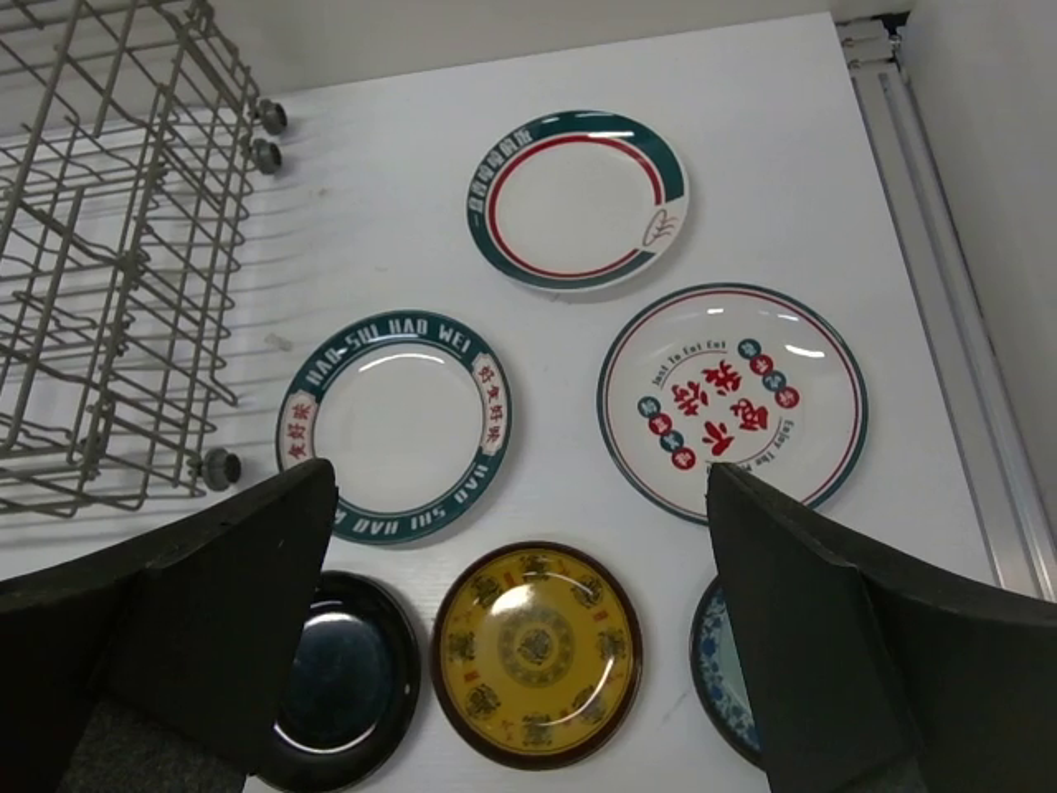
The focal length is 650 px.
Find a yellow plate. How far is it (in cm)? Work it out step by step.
Location: (537, 636)
Edge pixels: (431, 655), (639, 655)
Apparent span = 639 - 431 = 208 px
Actual span ≈ 14.8 cm
Depth = focal length × actual span / apparent span = 650 × 14.8 / 208 = 46.2 cm
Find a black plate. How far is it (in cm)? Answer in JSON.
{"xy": [347, 709], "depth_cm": 46.6}
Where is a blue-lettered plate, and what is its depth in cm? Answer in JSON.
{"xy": [402, 397], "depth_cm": 54.6}
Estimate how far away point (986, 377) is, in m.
0.503
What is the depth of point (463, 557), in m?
0.497
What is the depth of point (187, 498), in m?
0.544
